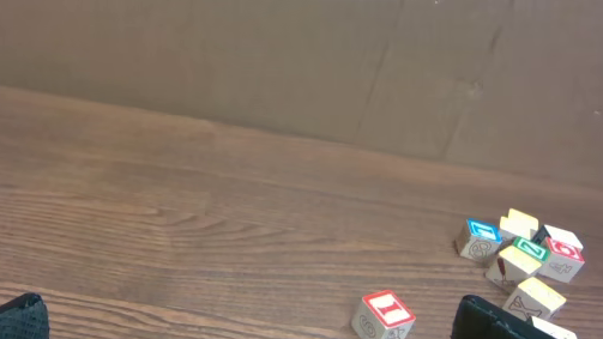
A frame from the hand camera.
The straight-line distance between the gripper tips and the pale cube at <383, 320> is twenty-two centimetres.
